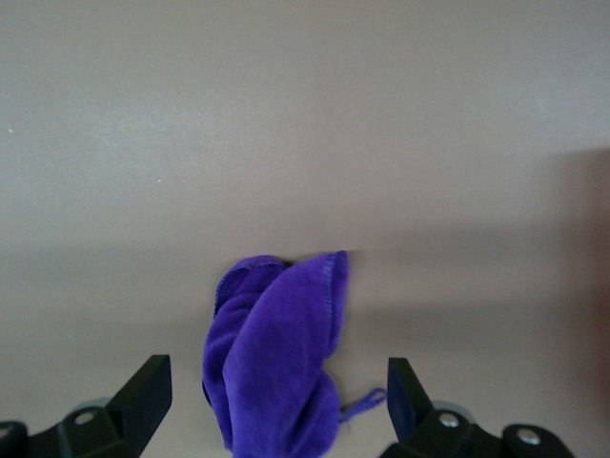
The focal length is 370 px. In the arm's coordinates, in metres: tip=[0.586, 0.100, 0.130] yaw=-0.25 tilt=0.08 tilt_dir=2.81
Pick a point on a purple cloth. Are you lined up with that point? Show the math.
Purple cloth: pixel (272, 396)
Going straight down, the gripper lands at: (301, 301)
Offset right in the picture: about -0.017 m
Offset up in the picture: about -0.052 m
Picture right, in the arm's axes = (cos(yaw), sin(yaw)) = (cos(-0.25), sin(-0.25)) = (0.969, -0.247)
Picture up, in the arm's axes = (-sin(yaw), cos(yaw)) = (0.247, 0.969)
Move = offset right * picture right + offset up * picture up = -0.017 * (0.969, -0.247) + (-0.052) * (0.247, 0.969) = (-0.029, -0.046) m
Target = tip + move = (0.586, 0.100) + (-0.029, -0.046) = (0.557, 0.054) m
Distance to move = sqrt((-0.029)^2 + (-0.046)^2) = 0.054 m
Lined up (within 0.02 m)? 0.054 >= 0.02, so no
